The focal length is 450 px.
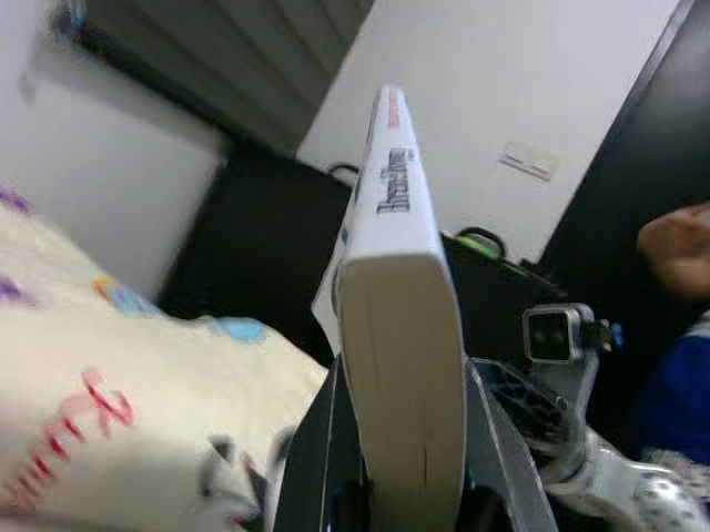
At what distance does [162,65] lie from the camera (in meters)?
0.92

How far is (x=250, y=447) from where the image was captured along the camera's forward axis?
0.38 metres

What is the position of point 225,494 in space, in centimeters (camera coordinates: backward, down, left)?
(-35.7, 18.3, 10.6)

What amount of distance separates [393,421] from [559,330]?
0.30 meters

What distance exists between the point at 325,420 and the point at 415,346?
0.085 feet

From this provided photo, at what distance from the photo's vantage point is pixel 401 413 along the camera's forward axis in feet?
0.20

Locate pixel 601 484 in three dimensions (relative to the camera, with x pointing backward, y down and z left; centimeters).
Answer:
(-33.3, 16.3, -18.1)

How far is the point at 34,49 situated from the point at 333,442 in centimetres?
99.9

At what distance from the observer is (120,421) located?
0.34 meters

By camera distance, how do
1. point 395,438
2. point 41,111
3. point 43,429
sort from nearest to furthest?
point 395,438 → point 43,429 → point 41,111

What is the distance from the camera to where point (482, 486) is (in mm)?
65

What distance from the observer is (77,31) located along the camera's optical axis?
2.592 feet

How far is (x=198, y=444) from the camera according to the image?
0.36 metres

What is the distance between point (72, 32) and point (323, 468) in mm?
981

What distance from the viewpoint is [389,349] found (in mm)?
60

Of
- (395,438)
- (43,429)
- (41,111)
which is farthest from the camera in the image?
(41,111)

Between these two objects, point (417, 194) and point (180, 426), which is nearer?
point (417, 194)

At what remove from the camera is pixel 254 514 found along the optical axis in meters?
0.36

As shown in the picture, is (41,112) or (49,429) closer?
(49,429)

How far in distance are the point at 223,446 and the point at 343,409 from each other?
33.6cm

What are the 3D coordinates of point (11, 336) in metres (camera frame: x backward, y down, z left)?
(-0.340, 0.054, 0.264)

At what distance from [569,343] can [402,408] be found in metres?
0.29

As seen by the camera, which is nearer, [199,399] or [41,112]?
[199,399]
